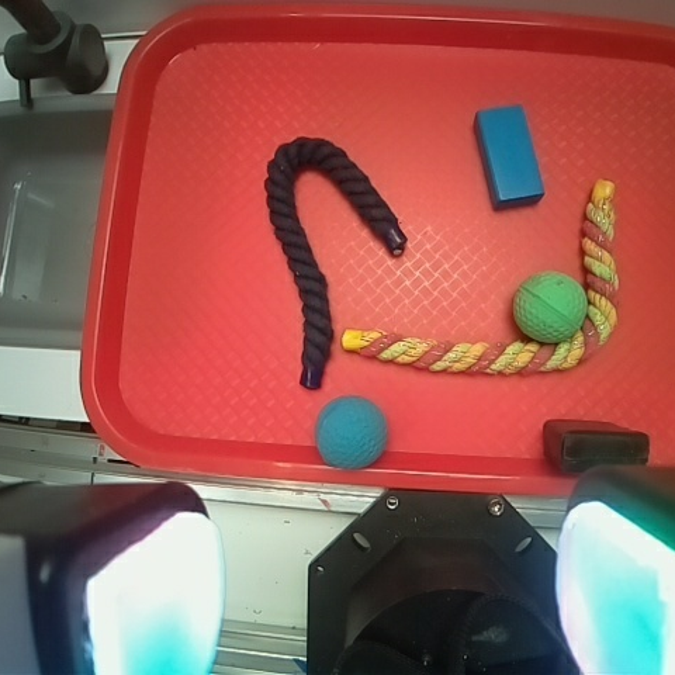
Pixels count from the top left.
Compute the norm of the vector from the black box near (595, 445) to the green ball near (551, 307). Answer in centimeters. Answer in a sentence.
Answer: The distance separating the black box near (595, 445) and the green ball near (551, 307) is roughly 7.7 cm.
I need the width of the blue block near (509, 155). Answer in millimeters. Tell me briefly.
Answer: Edge to edge, the blue block near (509, 155) spans 32 mm.
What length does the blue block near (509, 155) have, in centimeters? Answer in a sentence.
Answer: The estimated length of the blue block near (509, 155) is 6.5 cm.
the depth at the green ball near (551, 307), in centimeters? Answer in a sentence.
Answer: From the lens, the green ball near (551, 307) is about 25.2 cm away.
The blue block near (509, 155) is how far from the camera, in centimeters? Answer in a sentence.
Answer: The blue block near (509, 155) appears at a camera distance of 28.5 cm.
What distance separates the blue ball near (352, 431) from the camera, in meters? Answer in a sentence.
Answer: The blue ball near (352, 431) is at a depth of 0.255 m.
